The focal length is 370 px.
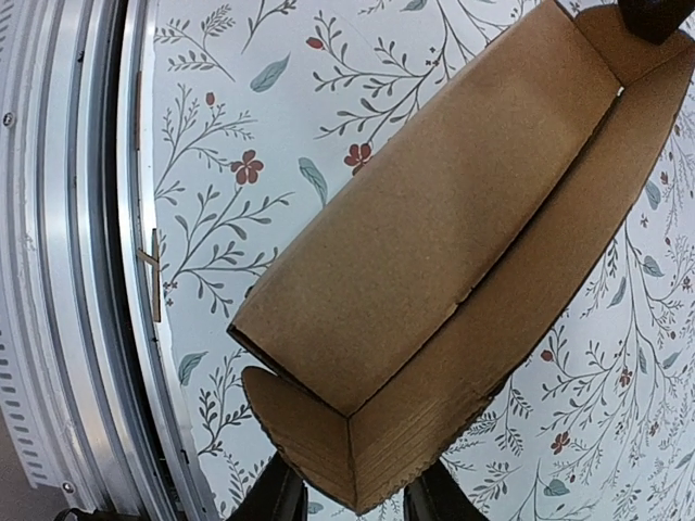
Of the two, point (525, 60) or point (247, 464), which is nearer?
point (525, 60)

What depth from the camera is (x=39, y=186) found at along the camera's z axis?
0.18m

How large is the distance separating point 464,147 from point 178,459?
0.27 meters

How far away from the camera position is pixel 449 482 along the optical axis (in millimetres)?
66

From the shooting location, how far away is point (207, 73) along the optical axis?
19.1 cm

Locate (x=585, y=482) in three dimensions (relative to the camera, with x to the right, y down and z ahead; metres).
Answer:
(0.204, 0.194, 0.234)

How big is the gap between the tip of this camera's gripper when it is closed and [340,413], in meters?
0.02

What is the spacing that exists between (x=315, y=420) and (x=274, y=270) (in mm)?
44

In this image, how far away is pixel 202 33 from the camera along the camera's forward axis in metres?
0.19

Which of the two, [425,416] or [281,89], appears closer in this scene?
[425,416]

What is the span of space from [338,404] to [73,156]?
22.2cm

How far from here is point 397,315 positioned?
0.351ft

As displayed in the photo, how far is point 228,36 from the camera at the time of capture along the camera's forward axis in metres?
0.19

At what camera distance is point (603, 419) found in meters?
0.23

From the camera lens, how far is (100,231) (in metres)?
0.20

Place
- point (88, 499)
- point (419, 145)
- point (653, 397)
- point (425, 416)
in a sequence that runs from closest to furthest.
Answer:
point (425, 416)
point (419, 145)
point (88, 499)
point (653, 397)

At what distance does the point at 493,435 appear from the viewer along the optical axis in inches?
8.69

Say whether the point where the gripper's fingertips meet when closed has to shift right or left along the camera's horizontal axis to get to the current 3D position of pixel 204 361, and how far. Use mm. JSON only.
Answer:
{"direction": "left", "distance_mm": 86}

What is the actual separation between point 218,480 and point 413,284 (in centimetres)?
20.1

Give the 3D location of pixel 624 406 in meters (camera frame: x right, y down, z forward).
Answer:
(0.230, 0.123, 0.233)

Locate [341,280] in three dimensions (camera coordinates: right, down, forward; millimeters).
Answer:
(-2, 6, 106)

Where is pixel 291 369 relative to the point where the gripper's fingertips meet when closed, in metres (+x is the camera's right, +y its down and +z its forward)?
(-0.019, -0.019, 0.014)

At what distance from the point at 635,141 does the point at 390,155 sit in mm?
82

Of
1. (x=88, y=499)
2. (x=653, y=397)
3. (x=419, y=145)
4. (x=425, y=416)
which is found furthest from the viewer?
(x=653, y=397)

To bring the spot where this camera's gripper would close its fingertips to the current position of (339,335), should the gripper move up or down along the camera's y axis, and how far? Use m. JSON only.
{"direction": "up", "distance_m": 0.030}

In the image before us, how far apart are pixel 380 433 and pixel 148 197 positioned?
0.653 feet

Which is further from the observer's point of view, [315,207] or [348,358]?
[315,207]
